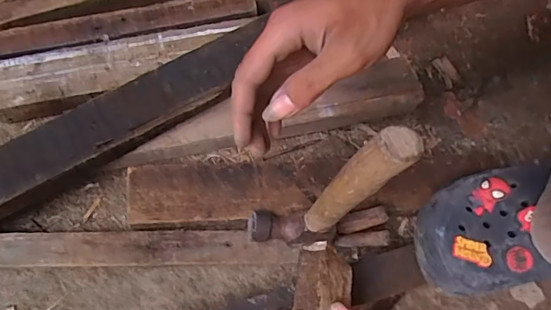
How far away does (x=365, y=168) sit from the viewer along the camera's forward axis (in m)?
0.292

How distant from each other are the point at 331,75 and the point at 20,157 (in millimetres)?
305

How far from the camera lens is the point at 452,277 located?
1.285ft

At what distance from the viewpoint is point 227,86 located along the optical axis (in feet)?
1.517

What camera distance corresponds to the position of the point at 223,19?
1.715 feet

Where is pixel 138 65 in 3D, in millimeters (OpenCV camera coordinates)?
(-153, -99, 496)

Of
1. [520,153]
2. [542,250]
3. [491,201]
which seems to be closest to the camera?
[542,250]

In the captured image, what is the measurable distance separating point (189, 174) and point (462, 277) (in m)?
0.264

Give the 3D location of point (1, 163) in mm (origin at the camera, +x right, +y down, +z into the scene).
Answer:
(-255, 7, 404)

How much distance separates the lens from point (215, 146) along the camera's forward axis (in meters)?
0.502

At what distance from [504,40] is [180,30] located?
1.399 ft

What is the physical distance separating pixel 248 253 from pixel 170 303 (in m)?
0.094

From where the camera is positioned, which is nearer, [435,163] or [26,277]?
[26,277]

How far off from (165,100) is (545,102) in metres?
0.470

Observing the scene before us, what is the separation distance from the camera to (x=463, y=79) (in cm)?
60.3

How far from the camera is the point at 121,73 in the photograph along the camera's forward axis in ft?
1.610

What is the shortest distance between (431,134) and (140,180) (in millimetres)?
352

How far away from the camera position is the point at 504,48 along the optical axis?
24.78 inches

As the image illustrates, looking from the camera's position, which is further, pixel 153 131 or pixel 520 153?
pixel 520 153

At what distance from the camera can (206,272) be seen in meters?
0.461

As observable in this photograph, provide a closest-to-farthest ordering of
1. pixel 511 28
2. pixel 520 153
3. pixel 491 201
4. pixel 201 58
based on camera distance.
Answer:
pixel 491 201, pixel 201 58, pixel 520 153, pixel 511 28

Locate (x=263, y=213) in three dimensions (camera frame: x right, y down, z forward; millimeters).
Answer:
(-12, 57, 436)

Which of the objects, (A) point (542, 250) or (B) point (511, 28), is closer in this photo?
(A) point (542, 250)
